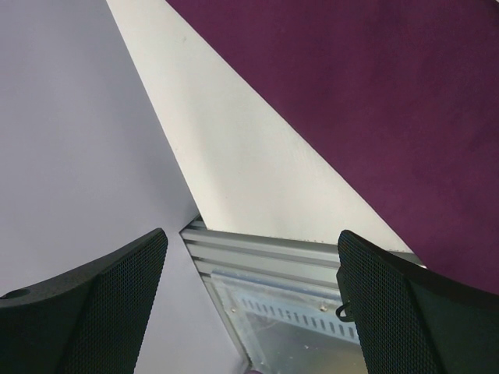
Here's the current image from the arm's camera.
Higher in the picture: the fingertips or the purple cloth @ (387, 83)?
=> the purple cloth @ (387, 83)
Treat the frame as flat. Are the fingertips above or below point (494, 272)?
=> above
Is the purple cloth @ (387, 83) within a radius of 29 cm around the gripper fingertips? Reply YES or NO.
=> YES
